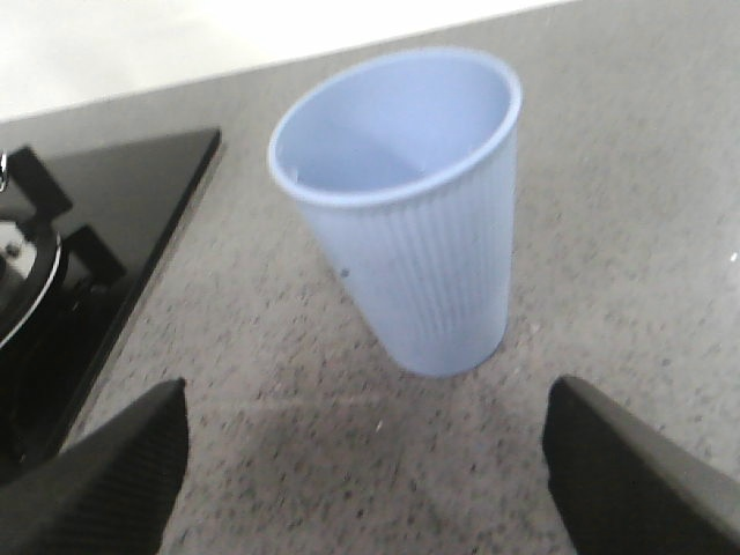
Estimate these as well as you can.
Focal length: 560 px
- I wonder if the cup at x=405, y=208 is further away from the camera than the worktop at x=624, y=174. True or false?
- False
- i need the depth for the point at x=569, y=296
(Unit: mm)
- Around 250 mm
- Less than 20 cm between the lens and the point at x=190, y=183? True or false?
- False
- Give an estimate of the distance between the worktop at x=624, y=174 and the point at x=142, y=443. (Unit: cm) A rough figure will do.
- Around 28 cm
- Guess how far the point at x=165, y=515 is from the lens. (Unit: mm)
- Around 96 mm
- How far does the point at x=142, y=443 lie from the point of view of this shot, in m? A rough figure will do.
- Around 0.09 m
